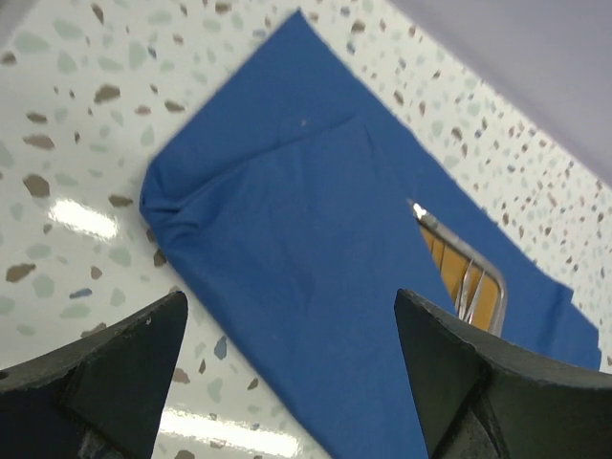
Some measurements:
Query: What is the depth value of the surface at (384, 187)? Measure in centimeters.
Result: 47.1 cm
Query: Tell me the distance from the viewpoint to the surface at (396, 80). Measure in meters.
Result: 0.513 m
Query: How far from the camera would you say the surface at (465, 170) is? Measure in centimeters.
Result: 55.4 cm
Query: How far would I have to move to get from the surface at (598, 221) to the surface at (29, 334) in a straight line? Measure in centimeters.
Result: 89.3 cm
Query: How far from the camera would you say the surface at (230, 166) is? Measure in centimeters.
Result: 37.9 cm
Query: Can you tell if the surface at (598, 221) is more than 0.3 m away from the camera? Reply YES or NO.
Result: YES
